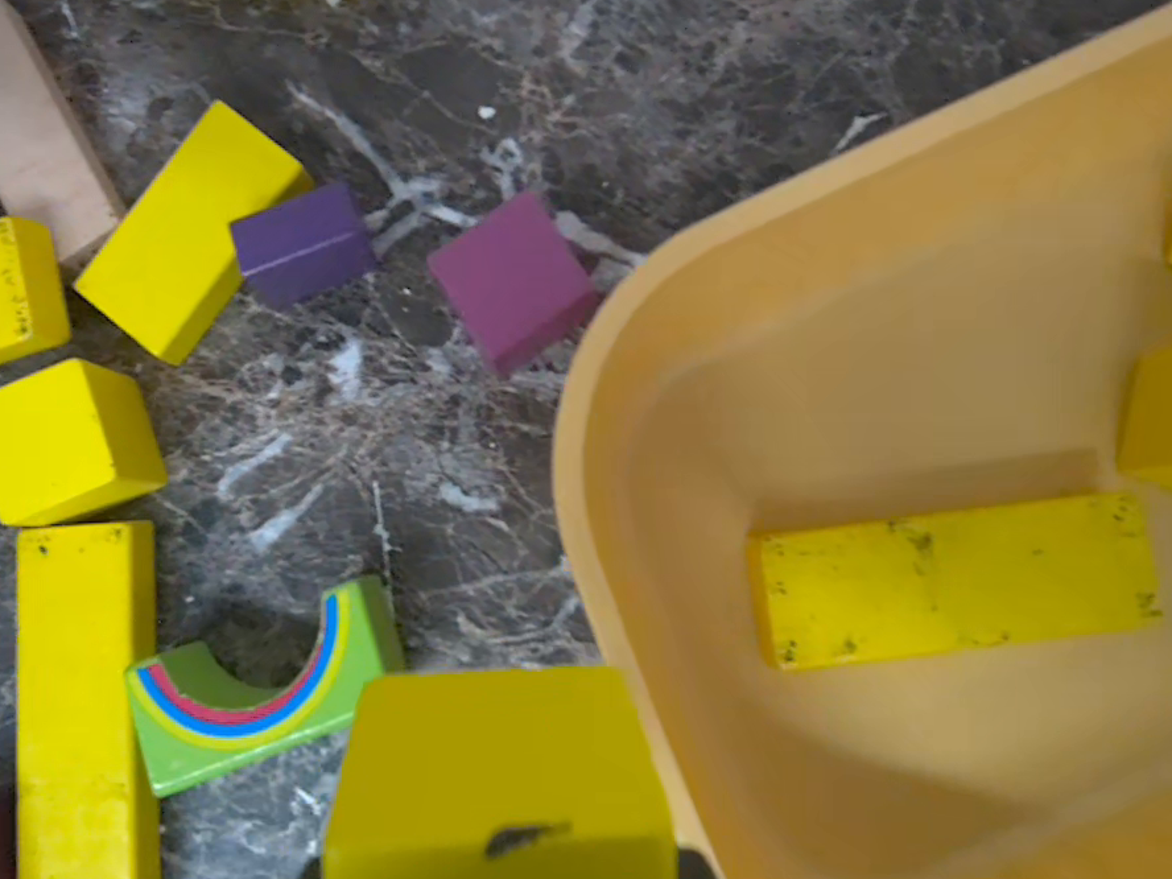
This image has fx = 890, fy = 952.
The distance from the camera to the yellow blocks comes out to 20.8cm.
A ruler laid along the yellow blocks would read about 9.2cm.
